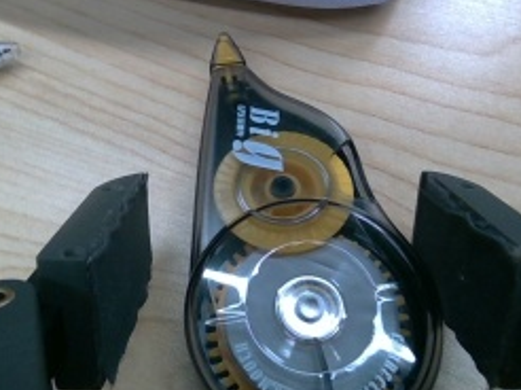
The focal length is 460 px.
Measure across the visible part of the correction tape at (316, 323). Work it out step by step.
Actual size ≈ 3.9 cm
Edges: (193, 230), (403, 237)
Apparent size = √((403 - 193)² + (237 - 230)²) = 210 px
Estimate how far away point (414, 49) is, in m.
0.139
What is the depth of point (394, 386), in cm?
7.3
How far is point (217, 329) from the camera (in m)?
0.078
